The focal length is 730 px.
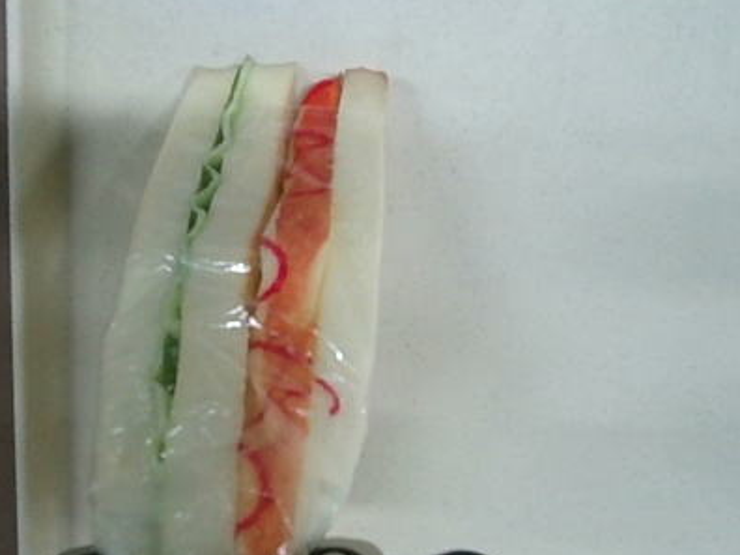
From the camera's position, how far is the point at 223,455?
0.370 feet

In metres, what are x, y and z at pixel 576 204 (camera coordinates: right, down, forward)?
(0.057, -0.020, 0.203)

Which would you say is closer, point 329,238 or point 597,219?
point 329,238

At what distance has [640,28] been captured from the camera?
0.193 m

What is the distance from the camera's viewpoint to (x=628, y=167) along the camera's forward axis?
0.202 metres

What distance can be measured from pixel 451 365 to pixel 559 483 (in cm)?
5.1

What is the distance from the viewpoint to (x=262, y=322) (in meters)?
0.125

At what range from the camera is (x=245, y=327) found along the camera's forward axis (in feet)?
0.405

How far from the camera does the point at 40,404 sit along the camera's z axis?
0.201 metres

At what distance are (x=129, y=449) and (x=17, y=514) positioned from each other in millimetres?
121

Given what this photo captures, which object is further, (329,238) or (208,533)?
(329,238)

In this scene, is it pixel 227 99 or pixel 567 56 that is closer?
pixel 227 99

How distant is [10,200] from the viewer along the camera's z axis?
0.614 feet

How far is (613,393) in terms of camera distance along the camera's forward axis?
217mm

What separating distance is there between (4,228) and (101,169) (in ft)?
0.105

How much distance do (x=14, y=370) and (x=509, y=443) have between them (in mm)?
143

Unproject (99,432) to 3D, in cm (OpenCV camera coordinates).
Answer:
(-4.5, 2.6, 11.8)

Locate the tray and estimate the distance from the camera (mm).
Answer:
[621,176], 202 mm
